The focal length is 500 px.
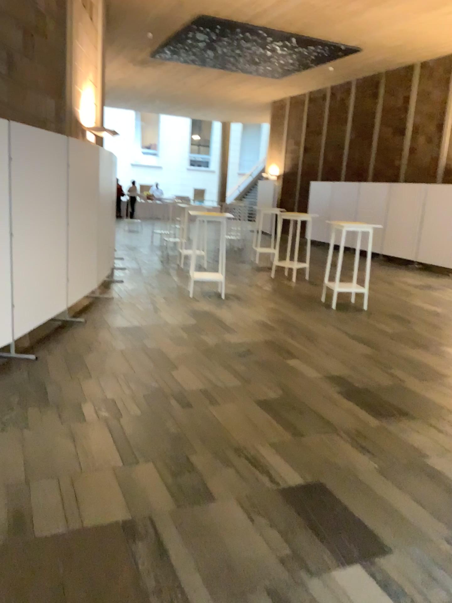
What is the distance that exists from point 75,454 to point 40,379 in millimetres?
1225

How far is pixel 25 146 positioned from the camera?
4.19 meters

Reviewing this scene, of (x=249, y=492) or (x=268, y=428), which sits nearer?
(x=249, y=492)

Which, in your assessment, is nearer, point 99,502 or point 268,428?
point 99,502

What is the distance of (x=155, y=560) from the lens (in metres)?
2.09

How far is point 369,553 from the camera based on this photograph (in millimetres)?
2217

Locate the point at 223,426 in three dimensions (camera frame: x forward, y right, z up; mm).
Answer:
(3340, -22, -843)

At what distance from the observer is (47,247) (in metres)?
4.76

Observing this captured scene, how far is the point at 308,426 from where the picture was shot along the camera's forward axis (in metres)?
3.42

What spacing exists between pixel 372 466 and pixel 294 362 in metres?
1.81

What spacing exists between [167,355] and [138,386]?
76 centimetres

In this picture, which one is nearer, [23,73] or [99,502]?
[99,502]

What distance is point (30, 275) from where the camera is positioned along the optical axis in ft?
14.7

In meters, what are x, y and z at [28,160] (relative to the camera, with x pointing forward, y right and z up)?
(4.25, -1.69, 1.18)

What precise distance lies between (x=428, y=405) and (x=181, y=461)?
2083 mm

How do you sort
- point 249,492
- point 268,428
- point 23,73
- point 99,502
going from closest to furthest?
point 99,502
point 249,492
point 268,428
point 23,73

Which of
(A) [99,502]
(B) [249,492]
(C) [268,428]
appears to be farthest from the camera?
(C) [268,428]

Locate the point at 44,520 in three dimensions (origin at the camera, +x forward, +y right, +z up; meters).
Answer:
(2.29, -0.83, -1.01)

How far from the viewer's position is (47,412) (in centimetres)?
335

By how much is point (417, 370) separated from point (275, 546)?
290cm

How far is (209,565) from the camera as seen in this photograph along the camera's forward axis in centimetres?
210

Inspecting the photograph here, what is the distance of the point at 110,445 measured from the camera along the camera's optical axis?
2.98 meters

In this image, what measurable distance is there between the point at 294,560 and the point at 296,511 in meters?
0.35
